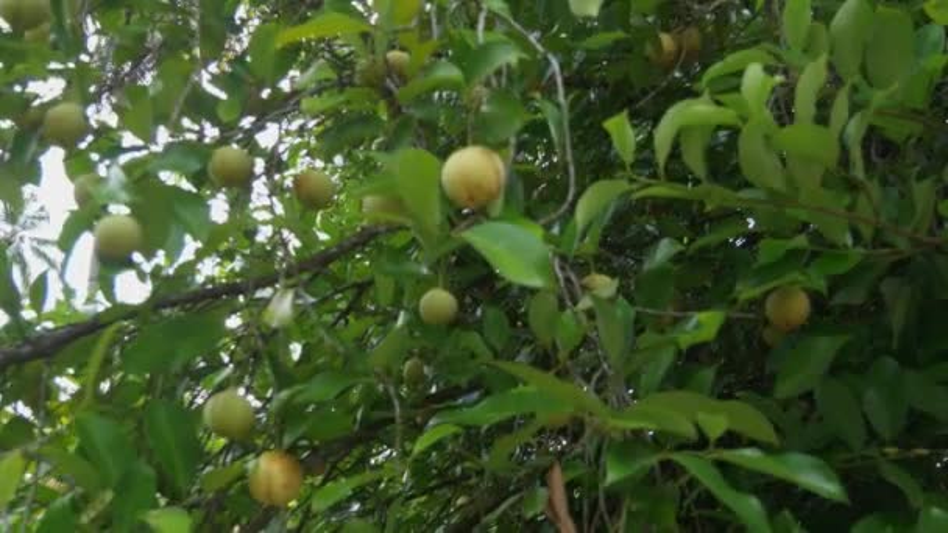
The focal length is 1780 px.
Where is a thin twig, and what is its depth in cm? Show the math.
Position in the image: (563, 122)
Edge pixels: (515, 21), (568, 209)
Size in the image = √((568 − 515)² + (209 − 21)²) = 195 px
Physical size ≈ 16.7 cm
Depth = focal length × physical size / size in the image = 1780 × 16.7 / 195 = 152.4 cm
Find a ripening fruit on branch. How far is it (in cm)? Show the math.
Position in the image: (473, 176)
Edge pixels: (443, 187), (502, 164)
Size in the image = √((502 − 443)² + (187 − 164)²) = 63 px
Physical size ≈ 5.3 cm
Depth = focal length × physical size / size in the image = 1780 × 5.3 / 63 = 149.7 cm
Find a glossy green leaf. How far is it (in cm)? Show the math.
Position in the image: (789, 469)
Edge pixels: (714, 452), (844, 488)
Size in the image = √((844 − 714)² + (488 − 452)²) = 135 px
Physical size ≈ 10.8 cm
Depth = focal length × physical size / size in the image = 1780 × 10.8 / 135 = 142.4 cm
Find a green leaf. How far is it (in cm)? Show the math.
Position in the image: (507, 407)
Edge pixels: (432, 420), (573, 402)
Size in the image = √((573 − 432)² + (420 − 402)²) = 142 px
Physical size ≈ 11.0 cm
Depth = focal length × physical size / size in the image = 1780 × 11.0 / 142 = 137.9 cm
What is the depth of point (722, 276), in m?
1.95
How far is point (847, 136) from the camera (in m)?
1.58
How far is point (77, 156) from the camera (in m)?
1.78
